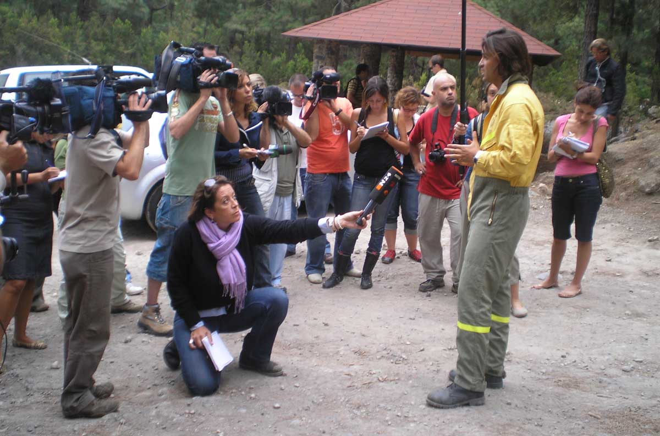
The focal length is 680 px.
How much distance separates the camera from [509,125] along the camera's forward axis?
12.2 ft

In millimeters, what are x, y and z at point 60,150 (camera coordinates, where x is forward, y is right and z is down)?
(5527, -2192, -546)

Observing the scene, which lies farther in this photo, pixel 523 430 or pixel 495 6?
pixel 495 6

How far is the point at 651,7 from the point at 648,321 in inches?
422

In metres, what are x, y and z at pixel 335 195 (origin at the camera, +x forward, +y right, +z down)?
(6.65, 0.06, -0.22)

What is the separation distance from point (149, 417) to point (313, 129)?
335 cm

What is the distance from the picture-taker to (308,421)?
12.5 feet

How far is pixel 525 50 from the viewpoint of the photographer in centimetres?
388

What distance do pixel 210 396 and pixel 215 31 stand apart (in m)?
22.5

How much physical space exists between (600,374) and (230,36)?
2529 centimetres

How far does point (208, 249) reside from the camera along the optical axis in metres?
4.17

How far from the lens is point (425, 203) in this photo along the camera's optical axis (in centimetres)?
633

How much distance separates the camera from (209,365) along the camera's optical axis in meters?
4.16

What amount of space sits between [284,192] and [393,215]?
4.98 ft

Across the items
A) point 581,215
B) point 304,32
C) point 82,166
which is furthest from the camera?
point 304,32

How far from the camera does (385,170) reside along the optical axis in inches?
254

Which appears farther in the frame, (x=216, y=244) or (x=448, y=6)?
(x=448, y=6)

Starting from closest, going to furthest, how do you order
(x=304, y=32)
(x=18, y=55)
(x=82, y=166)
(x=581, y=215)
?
1. (x=82, y=166)
2. (x=581, y=215)
3. (x=304, y=32)
4. (x=18, y=55)

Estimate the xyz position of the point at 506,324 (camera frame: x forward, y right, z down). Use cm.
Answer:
(420, 109, 66)

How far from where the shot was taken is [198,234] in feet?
13.7

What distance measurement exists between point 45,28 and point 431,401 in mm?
20376

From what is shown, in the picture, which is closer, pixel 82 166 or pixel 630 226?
pixel 82 166

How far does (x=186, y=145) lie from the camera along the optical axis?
499 cm
